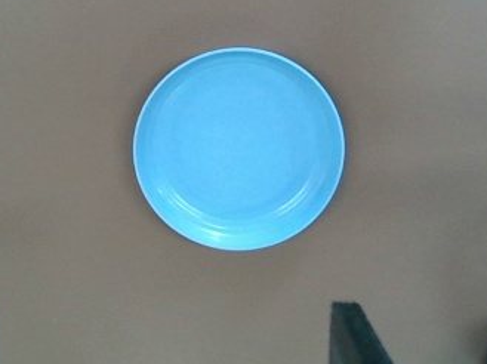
**Question:** Estimate how far the blue plate @ (239,151) sits to the left or right of the gripper tips. A rough figure will do.
**Answer:** Approximately 2 inches to the right.

**Question:** How far forward along the tool axis does the blue plate @ (239,151) sit relative to the gripper's fingertips? A rough figure will do.
**Answer:** Roughly 16 inches ahead of the tips.

